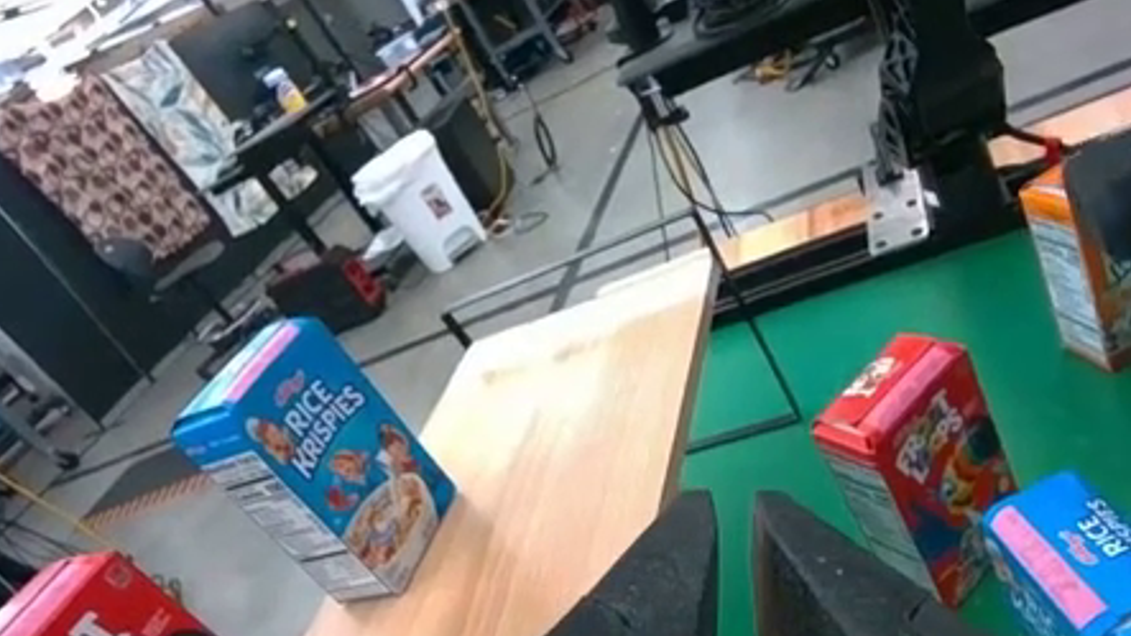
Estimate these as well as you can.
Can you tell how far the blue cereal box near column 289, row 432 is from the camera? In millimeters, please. 365
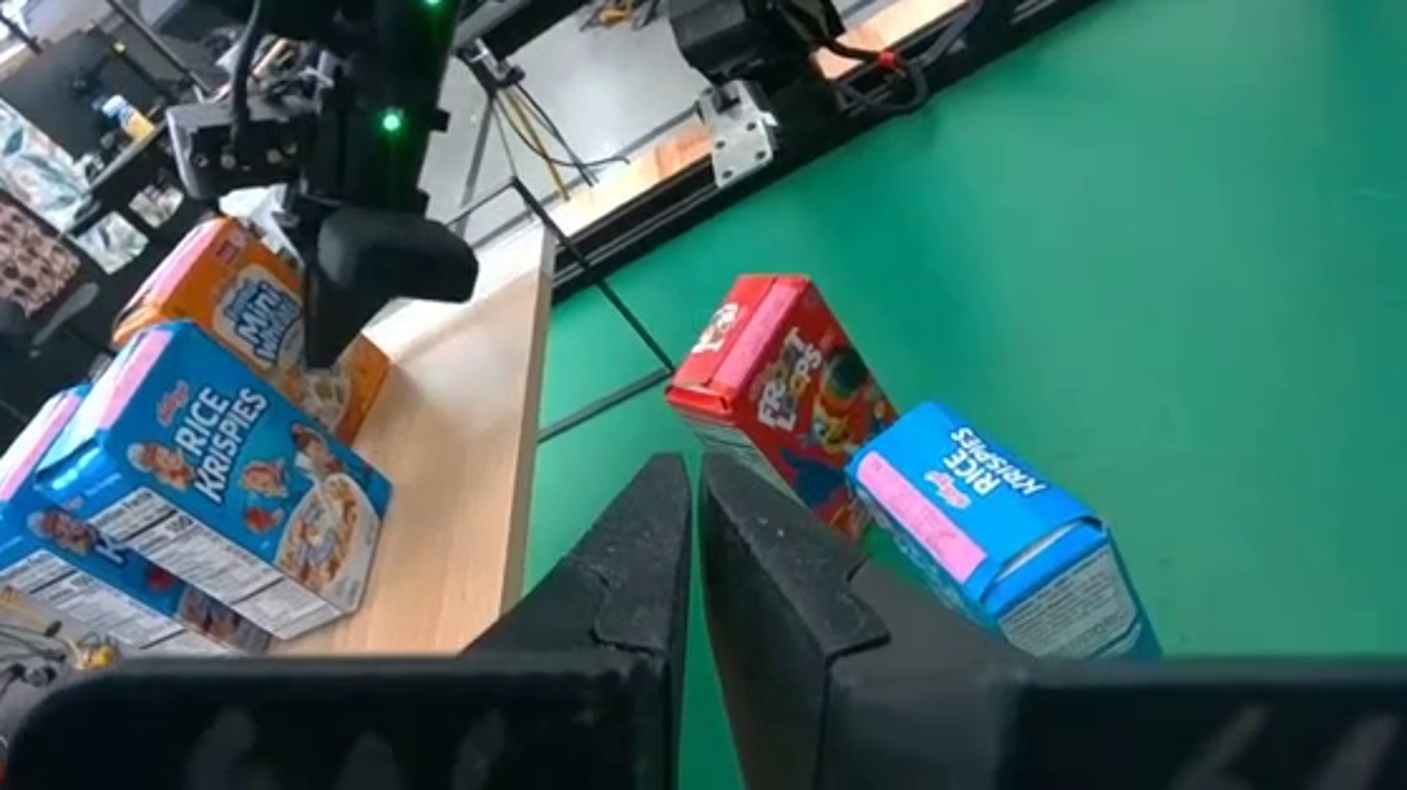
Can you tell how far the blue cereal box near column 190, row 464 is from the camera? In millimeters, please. 301
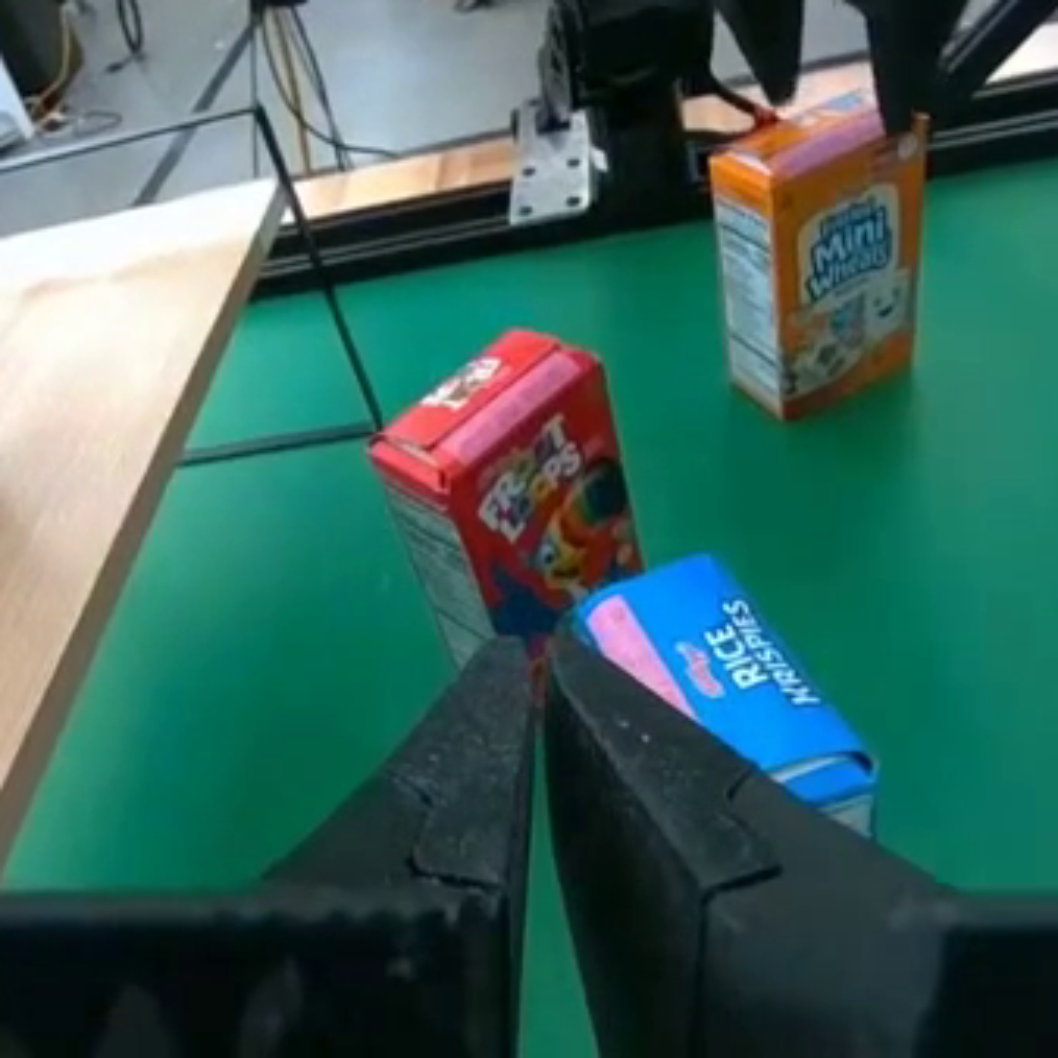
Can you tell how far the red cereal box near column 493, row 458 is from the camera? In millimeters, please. 315
